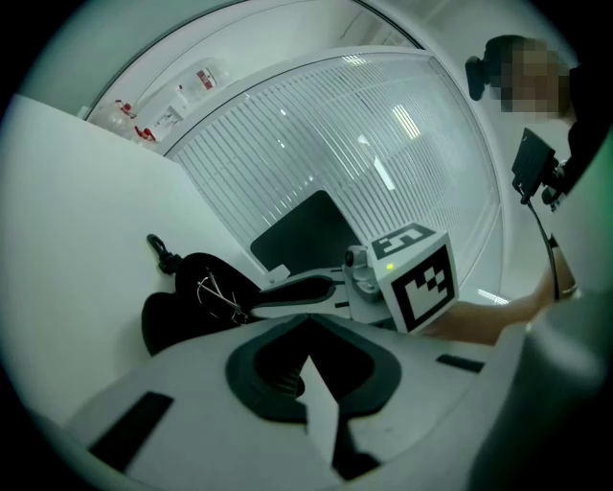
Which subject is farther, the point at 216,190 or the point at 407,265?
the point at 216,190

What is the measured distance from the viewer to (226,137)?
291 mm

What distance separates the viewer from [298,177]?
13.78 inches

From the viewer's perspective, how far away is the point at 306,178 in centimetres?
35.4

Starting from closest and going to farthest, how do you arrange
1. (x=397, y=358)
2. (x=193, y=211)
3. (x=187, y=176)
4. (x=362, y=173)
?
1. (x=397, y=358)
2. (x=193, y=211)
3. (x=187, y=176)
4. (x=362, y=173)

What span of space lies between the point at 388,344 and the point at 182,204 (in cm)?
31.8

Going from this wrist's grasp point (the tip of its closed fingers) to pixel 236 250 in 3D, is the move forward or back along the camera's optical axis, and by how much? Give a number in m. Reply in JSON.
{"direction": "forward", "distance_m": 0.186}

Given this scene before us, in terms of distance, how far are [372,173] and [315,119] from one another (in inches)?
8.76

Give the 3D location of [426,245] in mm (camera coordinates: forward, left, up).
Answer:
(79, -79, 0)

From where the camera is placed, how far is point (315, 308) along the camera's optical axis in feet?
0.384

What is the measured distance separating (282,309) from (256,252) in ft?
0.735

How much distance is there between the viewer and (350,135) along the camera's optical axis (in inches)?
13.68

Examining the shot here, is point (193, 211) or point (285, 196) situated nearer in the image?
point (193, 211)

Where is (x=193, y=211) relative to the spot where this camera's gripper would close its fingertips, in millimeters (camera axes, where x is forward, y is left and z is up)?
(117, 218, 116)

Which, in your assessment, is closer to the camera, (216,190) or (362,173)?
(216,190)

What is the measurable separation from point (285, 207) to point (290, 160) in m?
0.122

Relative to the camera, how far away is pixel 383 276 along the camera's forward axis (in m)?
0.080

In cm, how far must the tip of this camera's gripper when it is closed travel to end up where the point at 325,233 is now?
24.8

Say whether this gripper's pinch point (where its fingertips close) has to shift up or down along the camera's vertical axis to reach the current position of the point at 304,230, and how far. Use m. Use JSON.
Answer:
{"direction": "up", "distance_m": 0.086}

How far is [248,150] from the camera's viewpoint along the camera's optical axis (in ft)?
1.019

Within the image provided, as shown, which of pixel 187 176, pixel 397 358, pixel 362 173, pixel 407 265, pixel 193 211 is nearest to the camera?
pixel 397 358

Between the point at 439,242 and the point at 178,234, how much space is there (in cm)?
27.6

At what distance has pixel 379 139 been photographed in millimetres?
365

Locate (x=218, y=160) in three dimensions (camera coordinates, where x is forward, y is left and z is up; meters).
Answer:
(0.301, 0.220, 0.212)

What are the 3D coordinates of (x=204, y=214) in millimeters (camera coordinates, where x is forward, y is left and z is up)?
(257, 208, 62)

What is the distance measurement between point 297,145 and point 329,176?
4.69 inches

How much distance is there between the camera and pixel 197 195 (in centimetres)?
27.4
